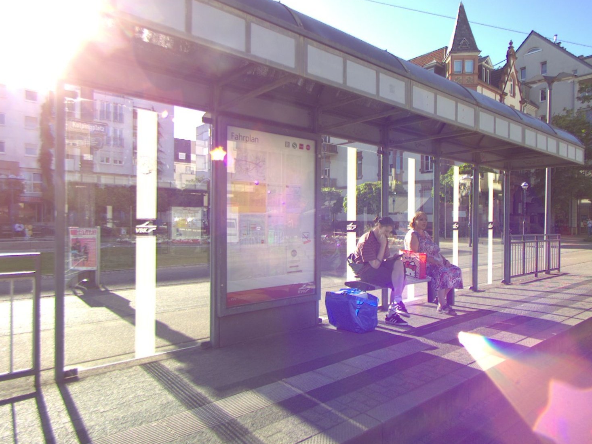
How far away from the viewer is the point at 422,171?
1472 inches

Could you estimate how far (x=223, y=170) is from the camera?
12.7ft

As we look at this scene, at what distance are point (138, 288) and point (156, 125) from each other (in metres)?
6.01

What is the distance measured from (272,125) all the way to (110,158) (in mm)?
49477

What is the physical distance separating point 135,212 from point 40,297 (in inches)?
222

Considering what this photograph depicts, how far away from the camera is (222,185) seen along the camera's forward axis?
3.88 m

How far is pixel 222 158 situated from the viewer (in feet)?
12.7

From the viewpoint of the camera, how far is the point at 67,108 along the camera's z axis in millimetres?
3130

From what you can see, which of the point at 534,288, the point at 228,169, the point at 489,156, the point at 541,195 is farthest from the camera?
the point at 541,195

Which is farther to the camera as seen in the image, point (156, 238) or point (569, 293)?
point (569, 293)

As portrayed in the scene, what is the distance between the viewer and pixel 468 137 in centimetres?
678

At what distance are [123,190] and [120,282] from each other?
6741mm

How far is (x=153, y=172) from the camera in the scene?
142 inches

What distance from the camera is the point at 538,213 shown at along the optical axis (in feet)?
130

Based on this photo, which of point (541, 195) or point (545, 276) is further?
point (541, 195)

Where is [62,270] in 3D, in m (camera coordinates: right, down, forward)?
(-1.74, 0.35, 3.06)

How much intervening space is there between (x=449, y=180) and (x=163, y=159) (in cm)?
2506

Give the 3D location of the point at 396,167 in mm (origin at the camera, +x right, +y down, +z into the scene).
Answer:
(9971, -5238, 39250)

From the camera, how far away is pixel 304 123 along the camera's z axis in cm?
469

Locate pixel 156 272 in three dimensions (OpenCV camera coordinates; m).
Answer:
(-1.23, 0.43, 3.61)

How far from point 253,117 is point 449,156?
12.6 ft

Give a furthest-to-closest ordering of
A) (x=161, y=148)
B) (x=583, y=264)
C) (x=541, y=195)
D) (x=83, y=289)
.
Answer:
(x=541, y=195)
(x=583, y=264)
(x=83, y=289)
(x=161, y=148)

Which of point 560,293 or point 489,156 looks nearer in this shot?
point 560,293
